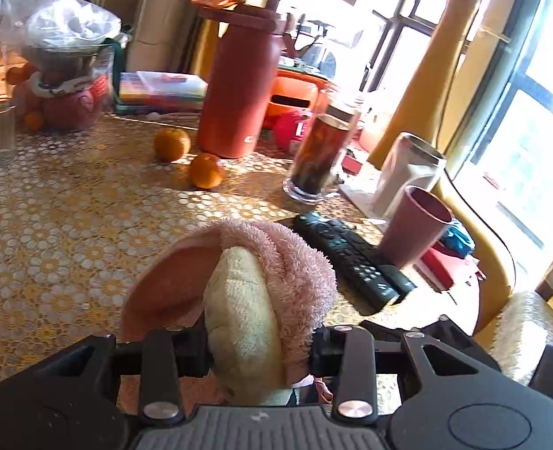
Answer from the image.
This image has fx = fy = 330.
What is the depth value of the spot at pixel (306,347)? Answer: 10 centimetres
Seen from the camera, which is farther off, the spot at pixel (337,199) or the spot at pixel (444,64)? Answer: the spot at pixel (444,64)
Camera distance of the spot at pixel (159,248)? Answer: 32 centimetres
